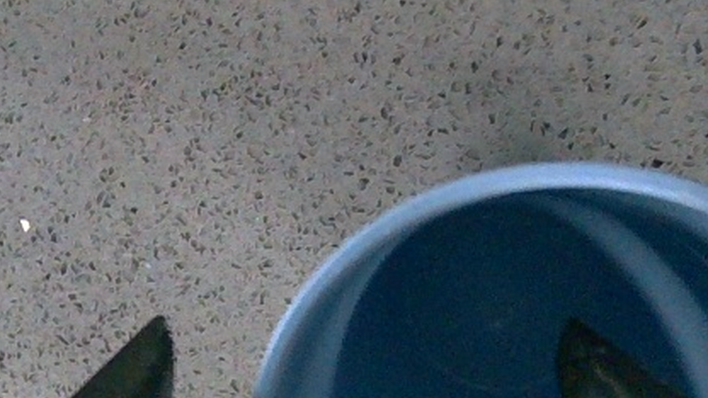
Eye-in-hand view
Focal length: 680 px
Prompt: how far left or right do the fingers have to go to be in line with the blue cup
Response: Around 4.9 cm right.

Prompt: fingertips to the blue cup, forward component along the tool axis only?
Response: 6.4 cm forward.

